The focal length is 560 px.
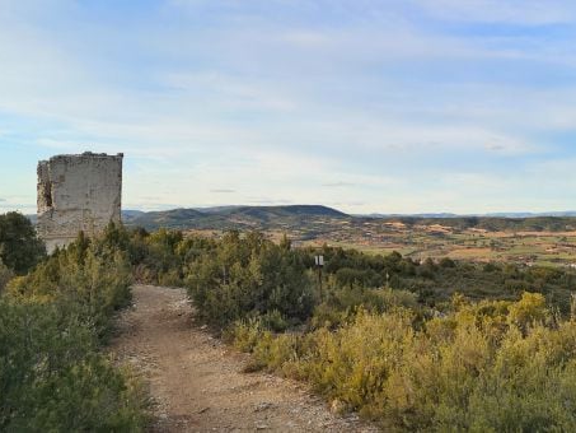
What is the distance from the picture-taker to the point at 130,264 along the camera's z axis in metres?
18.3

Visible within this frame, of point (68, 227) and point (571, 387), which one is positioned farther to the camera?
point (68, 227)

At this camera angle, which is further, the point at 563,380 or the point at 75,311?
the point at 75,311

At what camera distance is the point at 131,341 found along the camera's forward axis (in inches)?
412

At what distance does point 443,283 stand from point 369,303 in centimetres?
1802

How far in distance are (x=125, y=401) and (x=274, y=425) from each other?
1632 mm

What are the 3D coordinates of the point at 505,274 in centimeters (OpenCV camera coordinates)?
(1275, 340, 3294)

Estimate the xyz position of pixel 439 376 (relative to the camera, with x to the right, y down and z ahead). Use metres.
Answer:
(1.60, 1.69, 5.95)

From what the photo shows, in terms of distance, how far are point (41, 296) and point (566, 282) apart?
1131 inches

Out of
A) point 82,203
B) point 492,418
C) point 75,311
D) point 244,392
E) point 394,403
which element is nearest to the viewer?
point 492,418

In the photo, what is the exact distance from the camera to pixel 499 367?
5.70 metres

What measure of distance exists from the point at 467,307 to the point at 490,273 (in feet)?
82.5

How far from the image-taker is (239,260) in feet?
38.9

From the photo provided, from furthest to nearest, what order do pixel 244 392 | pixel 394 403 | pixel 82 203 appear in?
pixel 82 203, pixel 244 392, pixel 394 403

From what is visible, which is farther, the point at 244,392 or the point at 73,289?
the point at 73,289

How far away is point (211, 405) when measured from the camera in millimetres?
6996

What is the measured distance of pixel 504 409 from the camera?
4790 mm

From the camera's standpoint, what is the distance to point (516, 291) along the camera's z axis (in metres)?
26.6

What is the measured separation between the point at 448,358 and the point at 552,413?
5.07ft

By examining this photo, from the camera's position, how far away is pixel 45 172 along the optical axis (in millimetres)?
22230

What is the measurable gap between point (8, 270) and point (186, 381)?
929cm

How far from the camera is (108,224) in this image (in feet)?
68.8

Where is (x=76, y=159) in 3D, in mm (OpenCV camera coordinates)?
(-7928, -2124, 21304)
